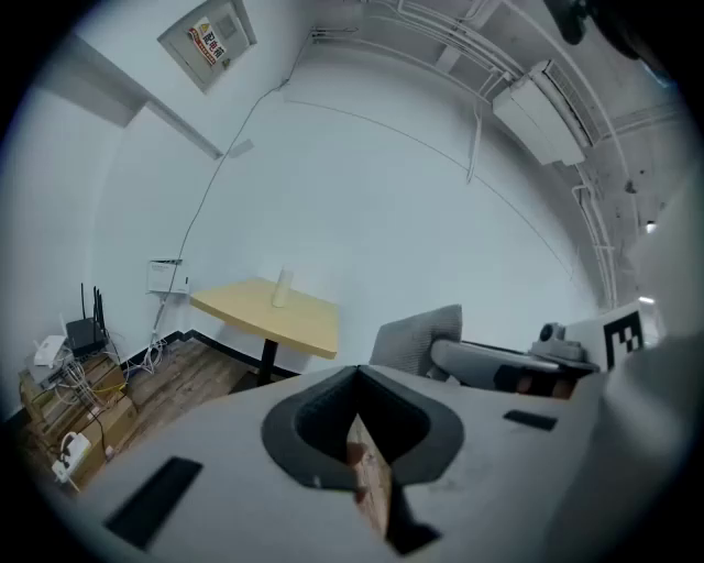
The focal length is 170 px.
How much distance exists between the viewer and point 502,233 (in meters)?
1.179

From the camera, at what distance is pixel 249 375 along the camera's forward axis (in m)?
1.004

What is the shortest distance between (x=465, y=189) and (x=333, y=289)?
1.315m

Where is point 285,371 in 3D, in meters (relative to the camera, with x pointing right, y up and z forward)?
(-0.519, -0.685, 1.126)

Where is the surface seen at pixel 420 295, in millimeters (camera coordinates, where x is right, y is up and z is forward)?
(498, -101, 1175)

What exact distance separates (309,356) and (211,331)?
805 millimetres

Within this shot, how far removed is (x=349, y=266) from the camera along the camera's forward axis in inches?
43.27

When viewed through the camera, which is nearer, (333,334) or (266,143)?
(333,334)

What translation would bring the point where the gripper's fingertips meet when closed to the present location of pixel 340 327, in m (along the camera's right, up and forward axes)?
(-0.100, -0.271, 1.041)

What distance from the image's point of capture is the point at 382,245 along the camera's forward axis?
1.097 m

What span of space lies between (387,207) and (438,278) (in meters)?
0.643

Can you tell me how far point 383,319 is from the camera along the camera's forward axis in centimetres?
117.2

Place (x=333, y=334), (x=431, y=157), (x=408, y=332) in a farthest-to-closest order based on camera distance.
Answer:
1. (x=431, y=157)
2. (x=333, y=334)
3. (x=408, y=332)

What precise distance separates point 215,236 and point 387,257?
1248mm

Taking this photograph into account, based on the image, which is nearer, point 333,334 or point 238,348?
point 333,334

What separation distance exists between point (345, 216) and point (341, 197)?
0.131 meters

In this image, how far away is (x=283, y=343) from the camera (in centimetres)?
51.5

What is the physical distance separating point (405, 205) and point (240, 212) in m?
1.150

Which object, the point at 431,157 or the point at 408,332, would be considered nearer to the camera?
the point at 408,332

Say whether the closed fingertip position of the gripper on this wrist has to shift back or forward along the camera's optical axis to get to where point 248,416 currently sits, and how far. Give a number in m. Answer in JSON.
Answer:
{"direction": "back", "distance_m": 0.064}

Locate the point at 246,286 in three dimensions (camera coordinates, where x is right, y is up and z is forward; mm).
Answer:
(-567, -26, 796)

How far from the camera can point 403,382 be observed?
86 millimetres

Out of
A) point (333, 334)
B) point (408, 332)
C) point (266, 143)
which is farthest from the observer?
point (266, 143)

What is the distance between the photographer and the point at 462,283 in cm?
119.9

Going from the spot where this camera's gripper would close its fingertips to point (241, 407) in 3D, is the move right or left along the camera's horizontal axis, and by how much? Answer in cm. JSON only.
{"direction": "left", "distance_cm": 5.4}

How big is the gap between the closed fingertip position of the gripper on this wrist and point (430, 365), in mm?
71

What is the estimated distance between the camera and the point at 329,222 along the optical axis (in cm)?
104.4
